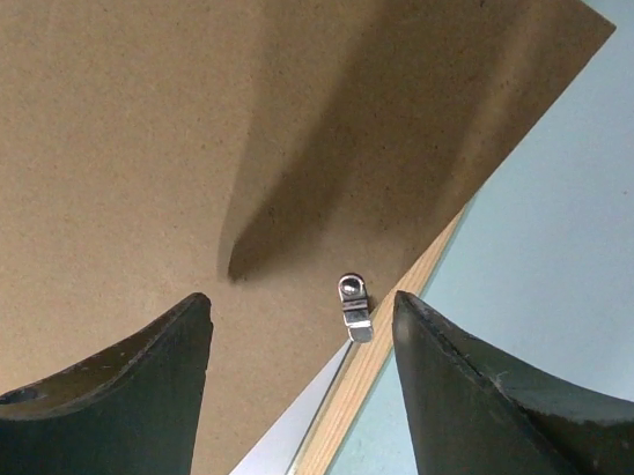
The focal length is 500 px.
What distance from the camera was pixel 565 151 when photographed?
0.238 m

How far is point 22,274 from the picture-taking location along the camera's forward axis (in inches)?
6.60

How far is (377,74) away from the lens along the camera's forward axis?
0.130m

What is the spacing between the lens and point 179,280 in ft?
0.525

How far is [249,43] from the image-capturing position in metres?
0.132

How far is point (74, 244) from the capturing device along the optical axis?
0.161 m

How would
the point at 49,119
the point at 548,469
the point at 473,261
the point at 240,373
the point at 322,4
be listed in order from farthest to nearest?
1. the point at 473,261
2. the point at 240,373
3. the point at 49,119
4. the point at 322,4
5. the point at 548,469

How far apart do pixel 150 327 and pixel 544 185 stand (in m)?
0.202

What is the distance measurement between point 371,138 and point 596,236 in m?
0.156

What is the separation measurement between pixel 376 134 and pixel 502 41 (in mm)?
38

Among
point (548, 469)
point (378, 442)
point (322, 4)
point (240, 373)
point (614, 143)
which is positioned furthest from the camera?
point (378, 442)

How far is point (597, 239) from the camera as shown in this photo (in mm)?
237

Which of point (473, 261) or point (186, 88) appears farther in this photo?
point (473, 261)

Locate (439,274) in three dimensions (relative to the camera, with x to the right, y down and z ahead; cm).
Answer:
(6.4, 2.0, 26.5)

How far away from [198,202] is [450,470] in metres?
0.100

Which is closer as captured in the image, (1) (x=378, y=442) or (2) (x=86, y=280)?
(2) (x=86, y=280)

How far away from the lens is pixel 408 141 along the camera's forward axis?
136 mm

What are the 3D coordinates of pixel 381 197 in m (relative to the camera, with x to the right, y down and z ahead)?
(0.018, -0.011, 0.142)

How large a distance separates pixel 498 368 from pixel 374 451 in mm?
229

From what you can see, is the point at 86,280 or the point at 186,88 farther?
the point at 86,280

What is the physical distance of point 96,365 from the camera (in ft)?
0.289

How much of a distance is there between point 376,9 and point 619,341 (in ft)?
0.665

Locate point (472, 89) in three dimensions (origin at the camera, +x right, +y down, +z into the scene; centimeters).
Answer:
(4.0, -3.8, 12.9)
